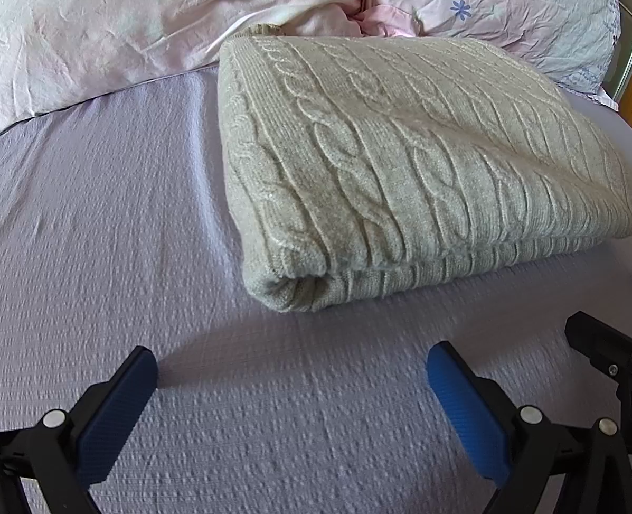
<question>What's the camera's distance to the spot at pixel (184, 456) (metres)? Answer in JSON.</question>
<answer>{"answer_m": 0.088}</answer>
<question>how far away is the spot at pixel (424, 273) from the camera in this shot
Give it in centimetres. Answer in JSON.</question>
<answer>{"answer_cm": 12.4}</answer>
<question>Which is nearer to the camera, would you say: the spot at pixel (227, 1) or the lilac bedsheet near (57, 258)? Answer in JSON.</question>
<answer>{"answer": "lilac bedsheet near (57, 258)"}</answer>
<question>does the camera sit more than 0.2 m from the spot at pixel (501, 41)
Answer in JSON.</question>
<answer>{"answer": true}</answer>
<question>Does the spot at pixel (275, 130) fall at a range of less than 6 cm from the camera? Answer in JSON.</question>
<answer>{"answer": false}</answer>
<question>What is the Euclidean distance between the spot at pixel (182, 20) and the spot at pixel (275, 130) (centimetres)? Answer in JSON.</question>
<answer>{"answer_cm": 20.9}</answer>
